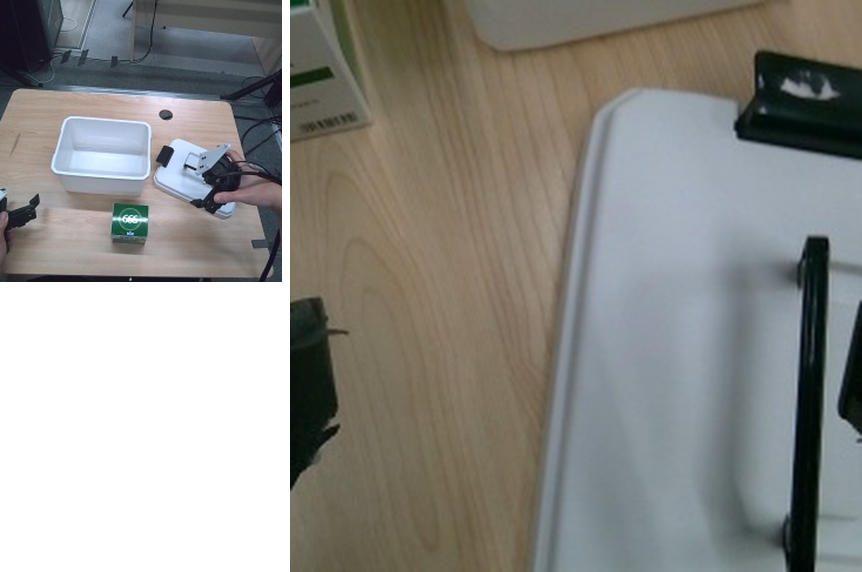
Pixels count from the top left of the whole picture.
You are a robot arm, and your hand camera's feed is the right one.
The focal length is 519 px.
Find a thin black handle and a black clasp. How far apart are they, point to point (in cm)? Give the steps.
Thin black handle: pixel (810, 394), depth ≈ 15.3 cm
Black clasp: pixel (830, 108), depth ≈ 19.8 cm
Offset across the image ≈ 10.5 cm
Depth offset = 19.8 - 15.3 = 4.5 cm
Straight-line distance = √(offset across the image² + depth offset²) = √(10.5² + 4.5²) = 11.4 cm
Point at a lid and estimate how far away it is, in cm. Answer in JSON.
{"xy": [684, 358], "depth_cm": 18.9}
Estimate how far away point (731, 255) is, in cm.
19.6
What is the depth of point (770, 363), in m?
0.193
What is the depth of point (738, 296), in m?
0.194
